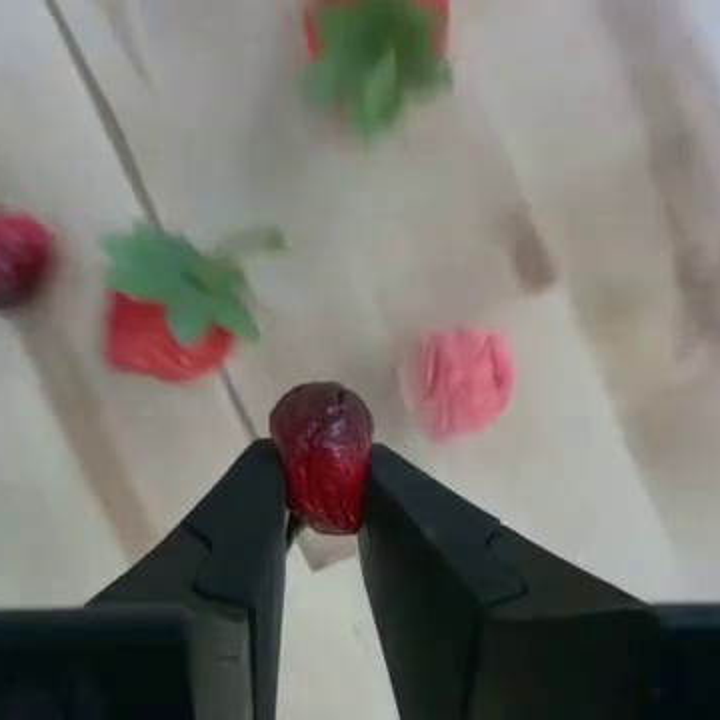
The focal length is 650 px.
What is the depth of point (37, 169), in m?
0.164
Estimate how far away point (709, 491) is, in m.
0.167
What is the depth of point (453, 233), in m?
0.162
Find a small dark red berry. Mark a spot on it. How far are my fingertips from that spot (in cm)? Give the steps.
Where the fingertips would meet: at (337, 472), depth ≈ 10.9 cm
Small dark red berry: at (321, 451), depth ≈ 10.5 cm
Ahead = object depth − fingertip depth = 10.5 − 10.9 = -0.4 cm
Right of the fingertips ≈ -0.3 cm
Down from the fingertips ≈ -0.4 cm
Straight-line distance = √(ahead² + right² + down²) = √((-0.4)² + (-0.3)² + (-0.4)²) = 0.6 cm
